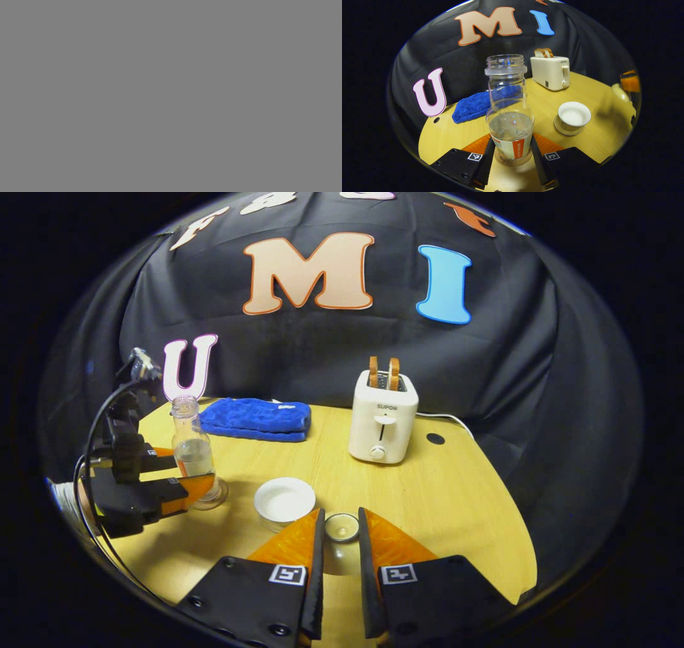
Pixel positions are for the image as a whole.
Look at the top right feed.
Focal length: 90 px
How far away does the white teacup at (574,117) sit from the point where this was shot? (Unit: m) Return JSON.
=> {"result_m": 0.162}
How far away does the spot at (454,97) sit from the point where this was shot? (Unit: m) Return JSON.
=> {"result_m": 0.423}
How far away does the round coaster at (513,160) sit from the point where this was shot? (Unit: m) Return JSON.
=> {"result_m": 0.115}
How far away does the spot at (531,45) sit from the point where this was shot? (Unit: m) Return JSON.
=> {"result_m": 0.425}
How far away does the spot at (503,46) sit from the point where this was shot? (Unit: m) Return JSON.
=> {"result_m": 0.383}
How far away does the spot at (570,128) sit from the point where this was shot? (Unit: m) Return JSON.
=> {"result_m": 0.140}
